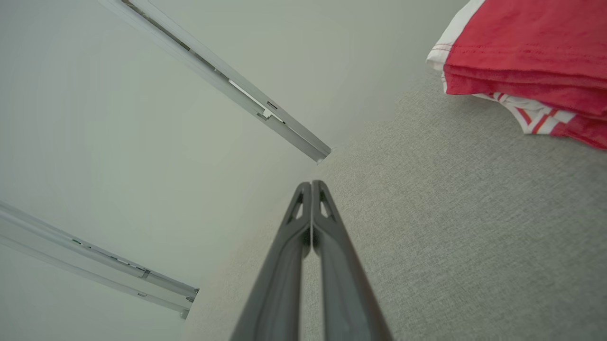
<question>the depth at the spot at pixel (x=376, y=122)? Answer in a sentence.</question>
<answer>That's 385 mm.</answer>
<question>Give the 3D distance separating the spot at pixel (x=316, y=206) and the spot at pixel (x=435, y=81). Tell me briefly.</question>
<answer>Looks like 317 mm.</answer>
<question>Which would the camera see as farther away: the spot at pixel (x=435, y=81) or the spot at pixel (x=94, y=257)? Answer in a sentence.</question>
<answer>The spot at pixel (x=94, y=257) is deeper.</answer>
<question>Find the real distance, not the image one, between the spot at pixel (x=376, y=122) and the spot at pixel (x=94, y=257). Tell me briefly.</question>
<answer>roughly 1349 mm</answer>
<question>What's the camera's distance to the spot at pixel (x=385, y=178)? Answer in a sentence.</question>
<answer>Its depth is about 277 mm.</answer>
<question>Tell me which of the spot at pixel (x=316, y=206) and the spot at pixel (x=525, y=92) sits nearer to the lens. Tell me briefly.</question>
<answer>Looks like the spot at pixel (x=316, y=206).</answer>
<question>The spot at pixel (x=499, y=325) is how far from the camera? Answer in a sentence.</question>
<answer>It's about 135 mm away.</answer>
